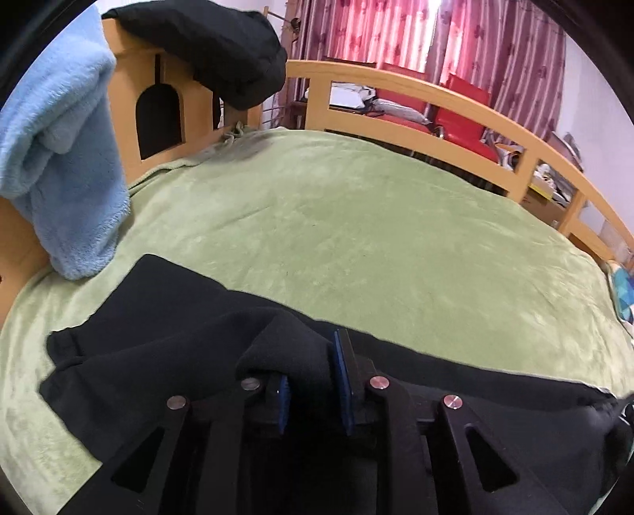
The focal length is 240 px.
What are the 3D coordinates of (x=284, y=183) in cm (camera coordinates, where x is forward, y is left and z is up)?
(44.2, 5.4, 17.5)

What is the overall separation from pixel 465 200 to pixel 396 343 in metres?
0.443

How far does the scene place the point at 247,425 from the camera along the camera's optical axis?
61mm

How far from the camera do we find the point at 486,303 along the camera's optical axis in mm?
280

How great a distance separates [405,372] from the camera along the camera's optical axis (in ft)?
0.643

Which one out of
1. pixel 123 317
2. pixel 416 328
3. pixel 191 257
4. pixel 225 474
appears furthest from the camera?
pixel 191 257

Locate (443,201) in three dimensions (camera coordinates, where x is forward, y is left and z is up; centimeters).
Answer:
(45.7, -28.2, 16.0)

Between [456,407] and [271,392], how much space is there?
6.3 cm

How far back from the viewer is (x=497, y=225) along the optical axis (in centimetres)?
43.2

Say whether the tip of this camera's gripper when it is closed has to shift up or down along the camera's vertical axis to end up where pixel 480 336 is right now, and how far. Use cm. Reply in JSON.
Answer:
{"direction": "down", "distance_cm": 4.1}

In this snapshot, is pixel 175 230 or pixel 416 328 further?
pixel 175 230

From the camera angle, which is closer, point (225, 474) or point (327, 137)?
point (225, 474)

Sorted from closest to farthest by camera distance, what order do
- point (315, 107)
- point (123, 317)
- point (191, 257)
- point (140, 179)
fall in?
point (123, 317) → point (191, 257) → point (140, 179) → point (315, 107)

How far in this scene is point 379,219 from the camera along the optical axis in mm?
384

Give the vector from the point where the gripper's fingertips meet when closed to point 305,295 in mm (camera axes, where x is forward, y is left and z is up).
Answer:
(135, 8, 12)

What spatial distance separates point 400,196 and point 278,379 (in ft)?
1.476

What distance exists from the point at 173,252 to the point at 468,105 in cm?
74.0

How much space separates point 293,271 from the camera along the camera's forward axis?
0.945ft

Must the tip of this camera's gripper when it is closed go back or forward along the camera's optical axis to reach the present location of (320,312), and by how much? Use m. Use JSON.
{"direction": "forward", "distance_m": 0.121}

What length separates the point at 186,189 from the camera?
406 millimetres

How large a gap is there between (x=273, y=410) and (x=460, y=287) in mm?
315

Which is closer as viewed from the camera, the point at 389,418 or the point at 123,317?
the point at 389,418

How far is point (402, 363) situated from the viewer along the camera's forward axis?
203 mm

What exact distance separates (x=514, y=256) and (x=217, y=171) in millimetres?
646

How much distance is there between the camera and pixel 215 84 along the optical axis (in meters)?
0.341

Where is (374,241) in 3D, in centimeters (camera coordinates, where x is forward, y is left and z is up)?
(34.3, -8.9, 4.8)

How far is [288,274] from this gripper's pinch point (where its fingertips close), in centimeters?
16.0
